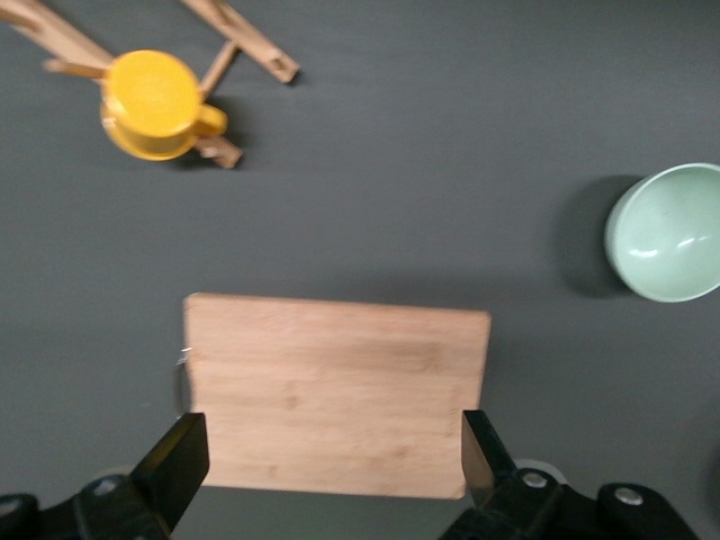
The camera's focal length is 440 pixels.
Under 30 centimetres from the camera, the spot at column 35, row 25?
No.
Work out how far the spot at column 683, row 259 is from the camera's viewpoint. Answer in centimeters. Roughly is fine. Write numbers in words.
Forty-six centimetres.
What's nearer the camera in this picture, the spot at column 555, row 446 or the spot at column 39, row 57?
The spot at column 39, row 57.
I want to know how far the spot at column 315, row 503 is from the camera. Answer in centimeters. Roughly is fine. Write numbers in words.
Fifty-five centimetres.
